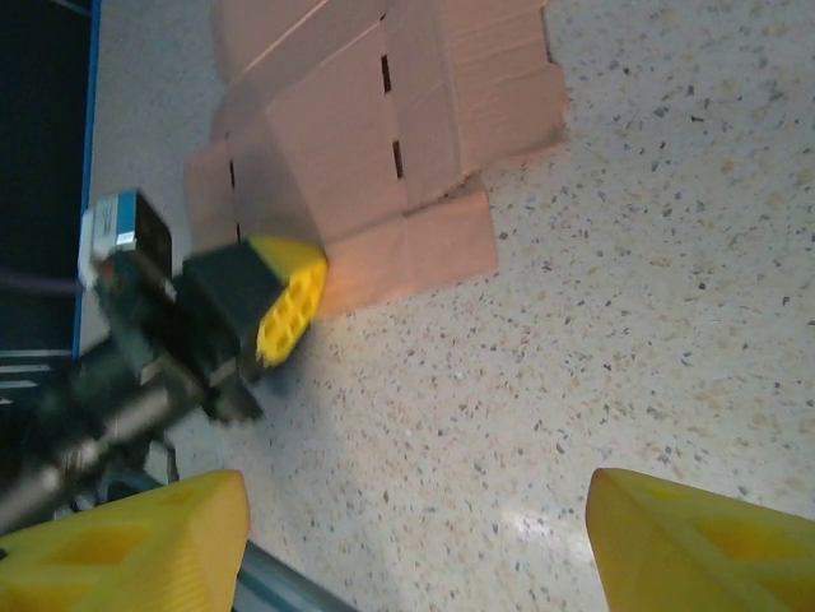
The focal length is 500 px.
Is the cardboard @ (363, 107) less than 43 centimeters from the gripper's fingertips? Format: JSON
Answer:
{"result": true}
